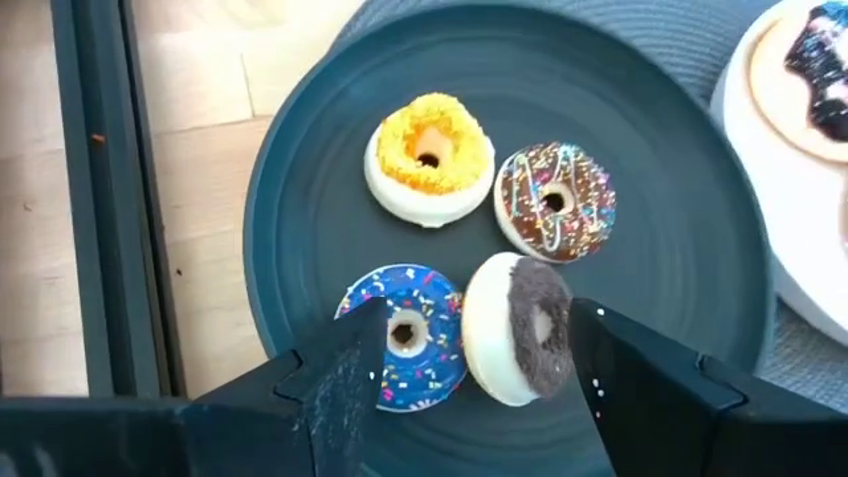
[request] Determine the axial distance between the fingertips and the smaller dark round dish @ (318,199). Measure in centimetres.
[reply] approximately 5.5 centimetres
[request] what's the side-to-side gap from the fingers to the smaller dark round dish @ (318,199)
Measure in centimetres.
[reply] left 5.0 centimetres
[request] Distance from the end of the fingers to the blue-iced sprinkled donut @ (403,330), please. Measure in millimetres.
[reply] approximately 32 millimetres
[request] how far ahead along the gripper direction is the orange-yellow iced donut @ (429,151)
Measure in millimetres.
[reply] approximately 67 millimetres
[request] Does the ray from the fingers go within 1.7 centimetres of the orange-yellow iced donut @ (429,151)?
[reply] no
